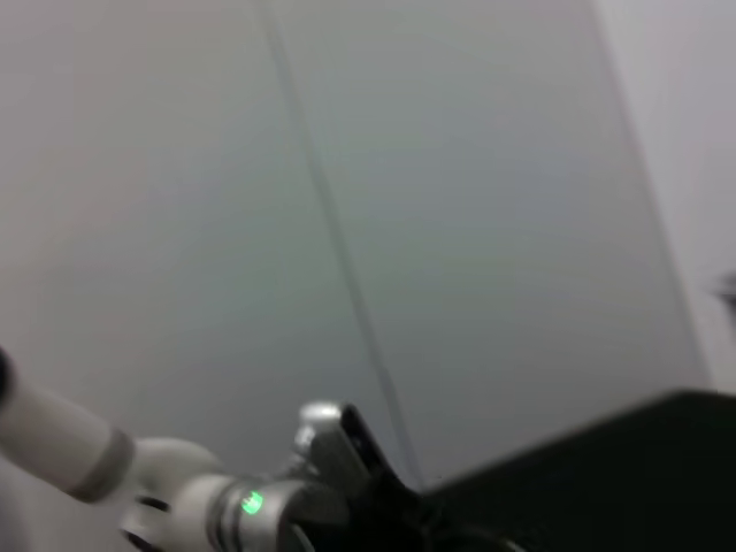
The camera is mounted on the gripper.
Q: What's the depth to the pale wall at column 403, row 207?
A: That's 85.1 centimeters.
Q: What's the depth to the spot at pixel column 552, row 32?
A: That's 92.0 centimeters.
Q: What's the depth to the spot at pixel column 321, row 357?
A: That's 80.7 centimeters.
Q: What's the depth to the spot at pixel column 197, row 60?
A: That's 78.5 centimeters.
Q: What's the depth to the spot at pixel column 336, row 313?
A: That's 81.9 centimeters.
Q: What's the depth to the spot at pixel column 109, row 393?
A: That's 74.7 centimeters.
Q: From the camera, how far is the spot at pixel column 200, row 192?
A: Maybe 77.8 centimeters.
